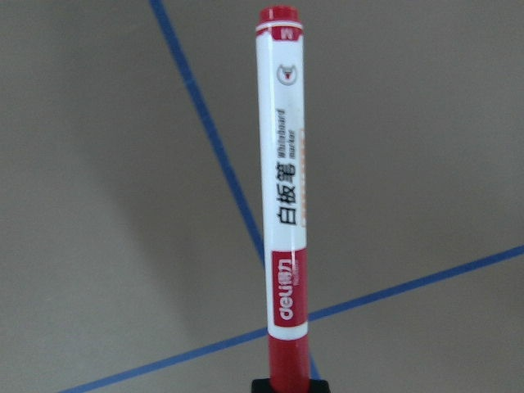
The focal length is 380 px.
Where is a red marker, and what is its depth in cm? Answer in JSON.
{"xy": [279, 29], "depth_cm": 11.2}
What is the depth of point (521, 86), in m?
0.334
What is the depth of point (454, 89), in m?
0.332
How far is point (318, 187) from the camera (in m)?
0.356
